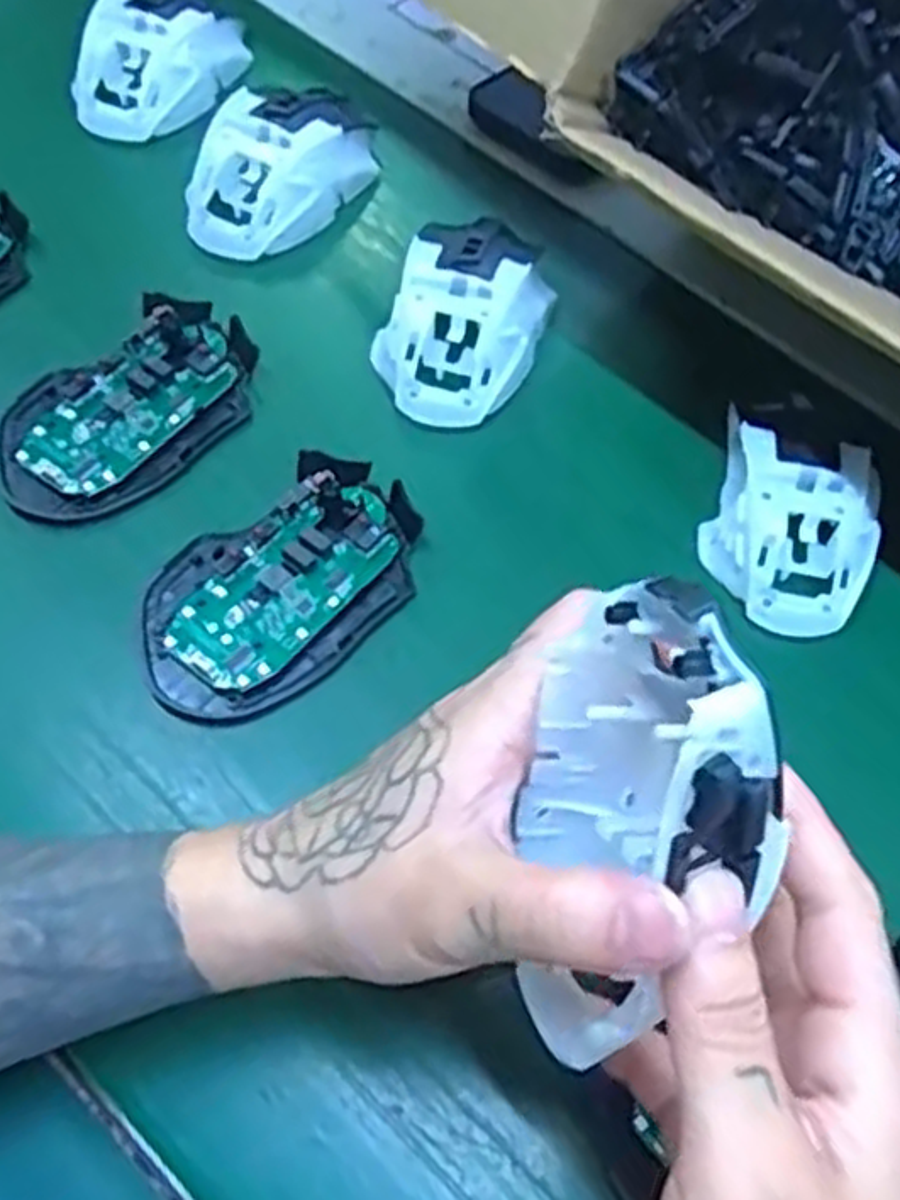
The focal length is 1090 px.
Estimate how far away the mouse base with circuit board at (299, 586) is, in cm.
40.7
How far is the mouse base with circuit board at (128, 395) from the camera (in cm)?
44.3
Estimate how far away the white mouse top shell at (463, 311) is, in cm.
47.5
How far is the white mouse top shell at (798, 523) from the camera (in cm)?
42.7
